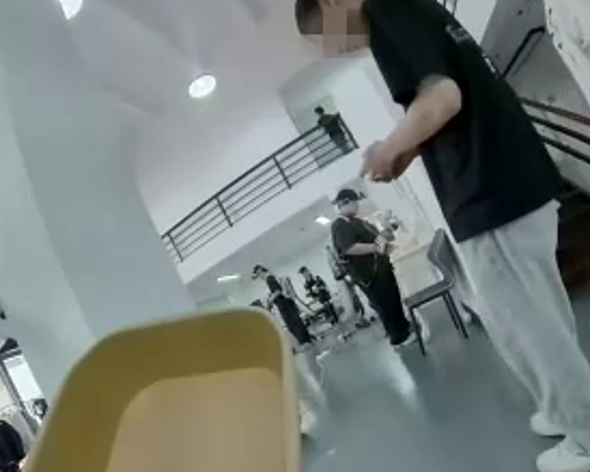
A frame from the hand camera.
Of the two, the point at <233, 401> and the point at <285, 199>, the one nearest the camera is the point at <233, 401>.
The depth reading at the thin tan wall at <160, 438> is 13 centimeters.
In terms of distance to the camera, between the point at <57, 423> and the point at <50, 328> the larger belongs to the point at <50, 328>.
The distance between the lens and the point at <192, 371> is 15 centimeters.
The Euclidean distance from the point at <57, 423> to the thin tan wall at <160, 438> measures 5 centimeters.
